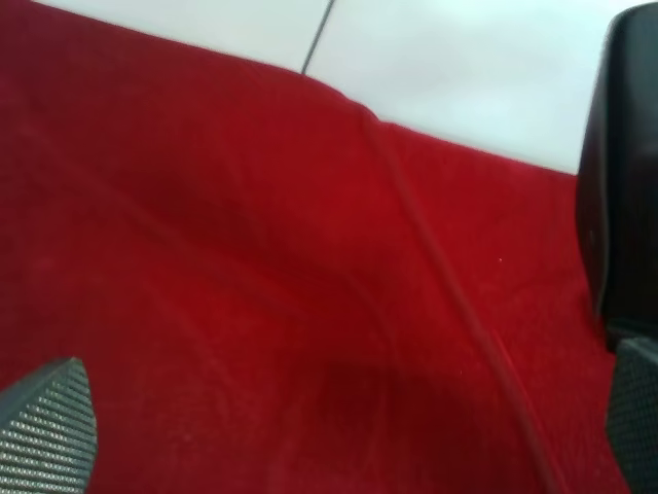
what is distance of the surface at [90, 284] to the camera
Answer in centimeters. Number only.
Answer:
37.7
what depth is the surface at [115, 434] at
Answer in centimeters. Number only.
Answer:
34.0
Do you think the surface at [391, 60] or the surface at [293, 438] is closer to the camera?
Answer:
surface at [293, 438]
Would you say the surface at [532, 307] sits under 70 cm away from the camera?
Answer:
yes
